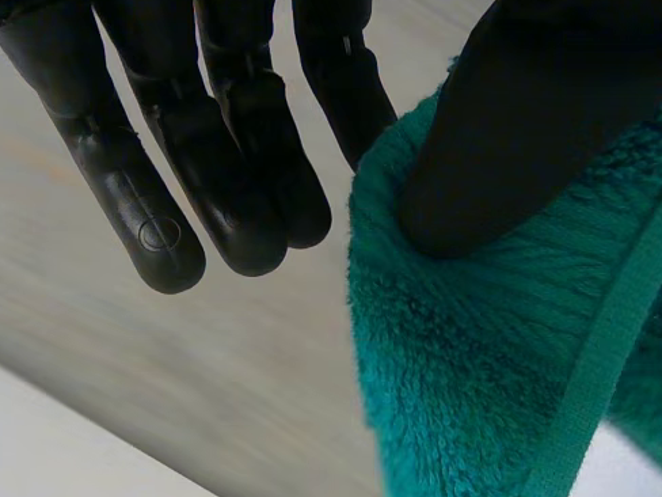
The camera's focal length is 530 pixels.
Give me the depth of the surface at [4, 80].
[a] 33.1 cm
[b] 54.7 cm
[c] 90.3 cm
b
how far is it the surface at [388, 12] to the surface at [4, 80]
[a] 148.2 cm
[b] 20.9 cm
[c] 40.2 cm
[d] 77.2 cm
c
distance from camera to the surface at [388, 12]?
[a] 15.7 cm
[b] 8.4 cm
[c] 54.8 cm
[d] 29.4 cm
c
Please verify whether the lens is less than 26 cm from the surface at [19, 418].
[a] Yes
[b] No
b
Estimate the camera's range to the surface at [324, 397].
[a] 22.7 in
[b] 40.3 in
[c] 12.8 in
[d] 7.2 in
a
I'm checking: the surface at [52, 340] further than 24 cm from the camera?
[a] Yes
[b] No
a
